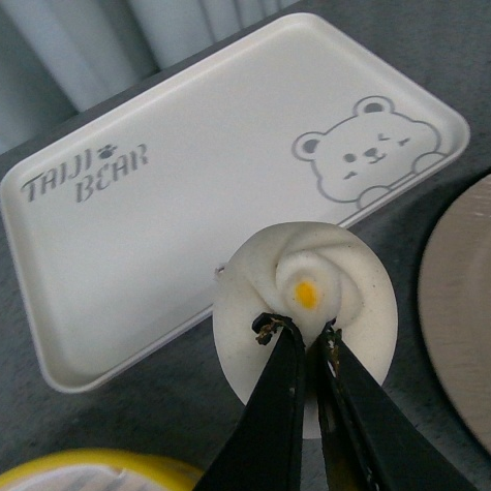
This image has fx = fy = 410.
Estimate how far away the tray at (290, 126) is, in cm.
36.4
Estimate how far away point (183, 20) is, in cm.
44.5
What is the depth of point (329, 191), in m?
0.34
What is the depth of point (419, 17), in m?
0.44
